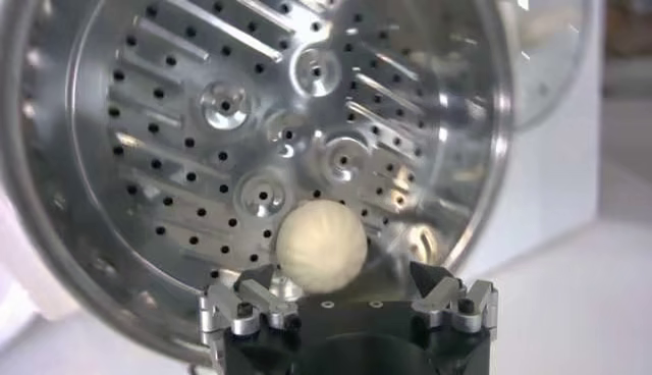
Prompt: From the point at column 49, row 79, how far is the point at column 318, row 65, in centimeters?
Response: 16.8 centimeters.

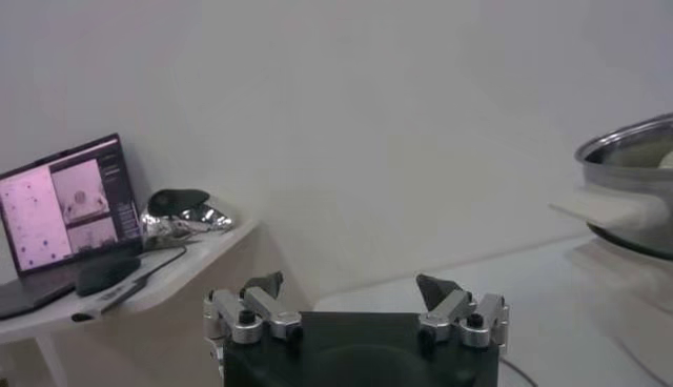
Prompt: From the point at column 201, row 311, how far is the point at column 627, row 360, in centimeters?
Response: 77.9 centimeters.

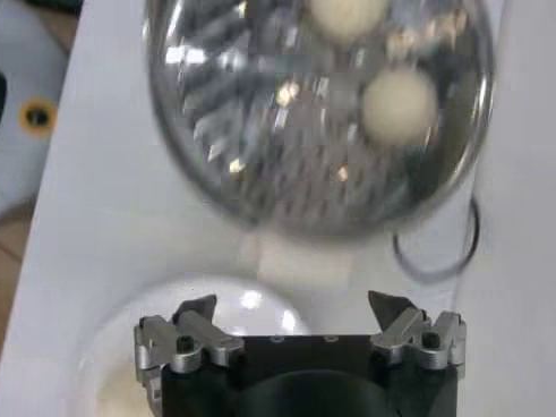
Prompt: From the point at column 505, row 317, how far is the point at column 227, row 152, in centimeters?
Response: 45.3 centimeters.

